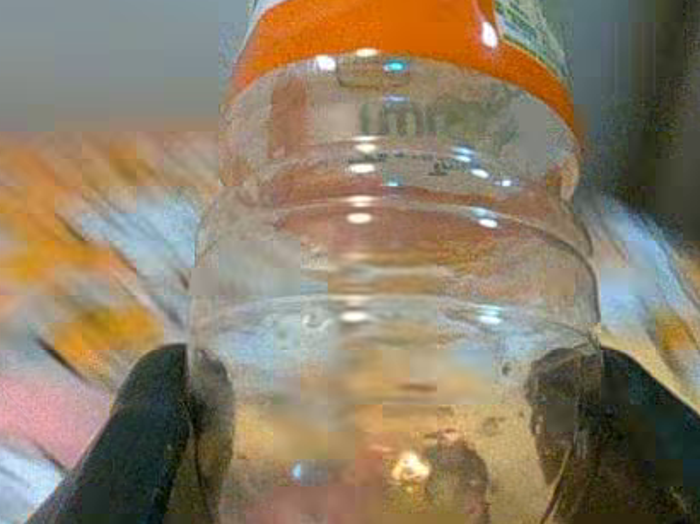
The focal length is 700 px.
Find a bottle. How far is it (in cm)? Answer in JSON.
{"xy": [393, 292], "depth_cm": 7.8}
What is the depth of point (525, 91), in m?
0.082
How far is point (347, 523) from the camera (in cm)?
7.9
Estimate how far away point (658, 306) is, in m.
0.636
